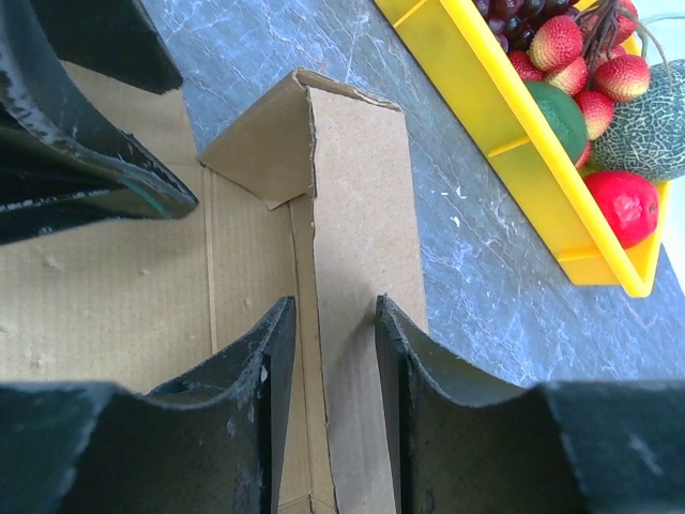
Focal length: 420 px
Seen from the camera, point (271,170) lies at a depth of 20.1 centimeters.
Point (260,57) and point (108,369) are 18.4 centimeters apart.
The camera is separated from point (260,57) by 24.2 centimeters.
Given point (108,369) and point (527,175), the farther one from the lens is point (527,175).
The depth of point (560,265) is 40.1 centimeters.
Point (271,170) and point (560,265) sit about 32.0 centimeters from each other.
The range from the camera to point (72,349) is 17.1 centimeters.
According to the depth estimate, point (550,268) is 39.2 centimeters from the camera.
